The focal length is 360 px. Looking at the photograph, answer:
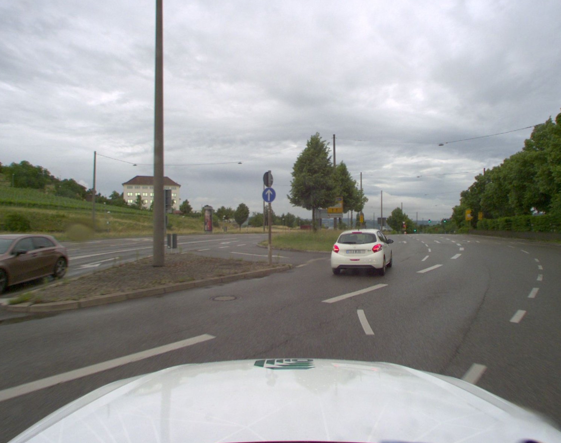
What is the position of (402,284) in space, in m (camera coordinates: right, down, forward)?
(3.21, 1.64, 9.54)

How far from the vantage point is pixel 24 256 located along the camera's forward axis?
965 centimetres

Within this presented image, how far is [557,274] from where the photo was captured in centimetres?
1112

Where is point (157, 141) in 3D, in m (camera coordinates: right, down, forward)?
(-4.36, -2.82, 12.80)

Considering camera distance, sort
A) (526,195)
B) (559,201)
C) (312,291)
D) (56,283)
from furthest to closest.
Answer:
(526,195)
(559,201)
(56,283)
(312,291)

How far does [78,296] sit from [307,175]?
2802cm

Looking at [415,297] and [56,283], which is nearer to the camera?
[415,297]

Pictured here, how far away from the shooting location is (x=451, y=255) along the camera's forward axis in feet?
60.3

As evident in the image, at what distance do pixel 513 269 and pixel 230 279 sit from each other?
9582 millimetres

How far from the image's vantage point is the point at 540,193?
126 feet

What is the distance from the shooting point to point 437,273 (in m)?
11.5

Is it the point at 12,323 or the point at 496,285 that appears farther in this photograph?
the point at 496,285

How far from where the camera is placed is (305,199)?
3494 centimetres

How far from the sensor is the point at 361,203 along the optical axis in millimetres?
59879

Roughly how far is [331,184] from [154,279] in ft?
86.5

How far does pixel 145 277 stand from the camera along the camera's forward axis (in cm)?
1010

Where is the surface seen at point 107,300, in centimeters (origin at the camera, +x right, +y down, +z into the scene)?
(-372, 166, 774)

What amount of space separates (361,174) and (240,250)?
52.7 meters

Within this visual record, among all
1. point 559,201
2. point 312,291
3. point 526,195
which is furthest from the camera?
point 526,195

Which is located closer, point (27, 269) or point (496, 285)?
point (496, 285)

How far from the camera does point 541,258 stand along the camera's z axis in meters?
16.2

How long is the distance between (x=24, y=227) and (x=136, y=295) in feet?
194

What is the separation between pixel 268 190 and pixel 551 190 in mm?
34478
